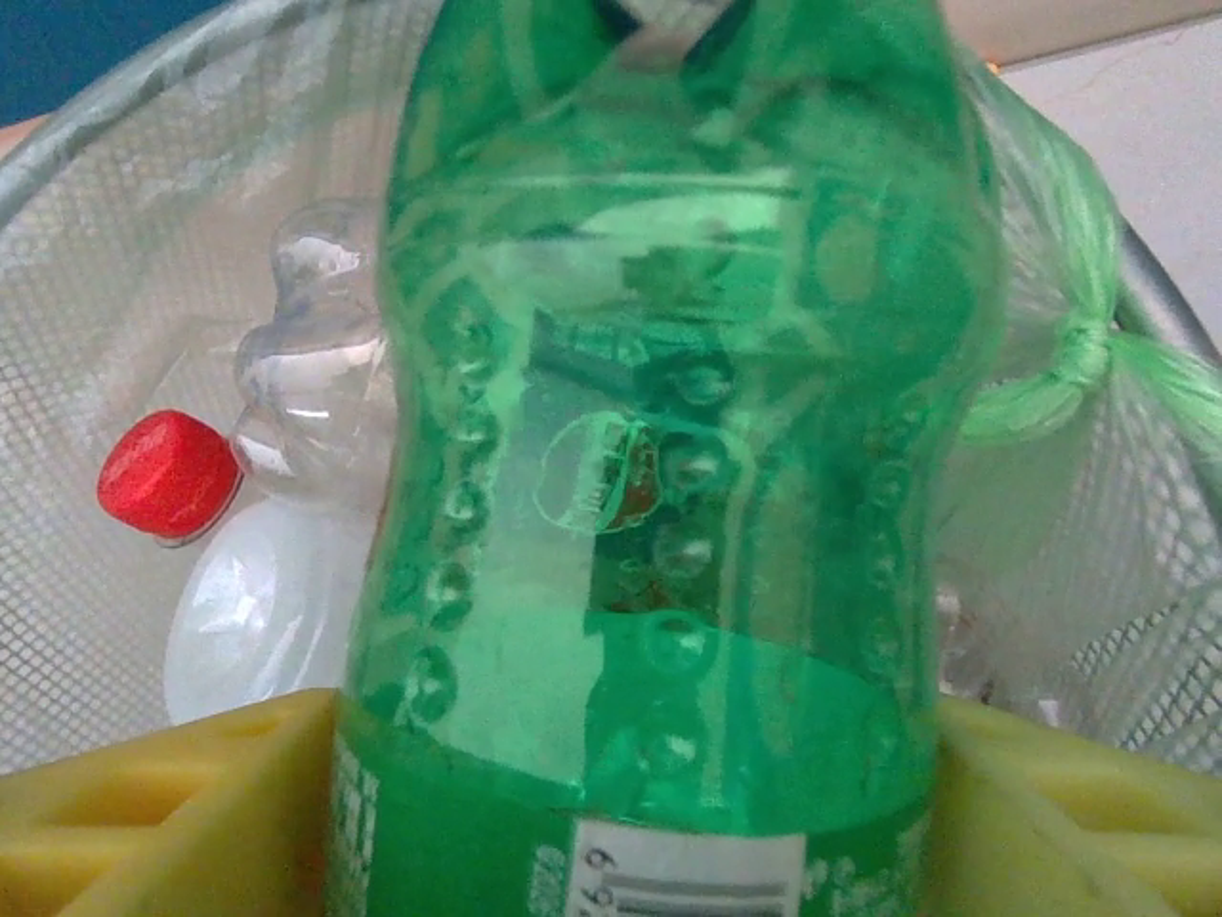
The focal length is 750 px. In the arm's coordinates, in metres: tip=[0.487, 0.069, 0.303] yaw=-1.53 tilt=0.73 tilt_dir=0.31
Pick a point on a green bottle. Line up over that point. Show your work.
Green bottle: at (669, 482)
Where the gripper would land: (618, 726)
Error right in the image ≈ 0.013 m
Error up in the image ≈ 0.024 m
Image right, in the arm's axes = (cos(yaw), sin(yaw)) = (cos(-1.53), sin(-1.53)) = (0.041, -0.999)
Image up, in the arm's axes = (-sin(yaw), cos(yaw)) = (0.999, 0.041)
Move = error right * image right + error up * image up = 0.013 * (0.041, -0.999) + 0.024 * (0.999, 0.041) = (0.025, -0.012) m
Target = tip + move = (0.487, 0.069) + (0.025, -0.012) = (0.512, 0.057) m
Length of the move = sqrt(0.025^2 + (-0.012)^2) = 0.028 m
Lined up to begin with (within 0.02 m)? 0.028 >= 0.02, so no
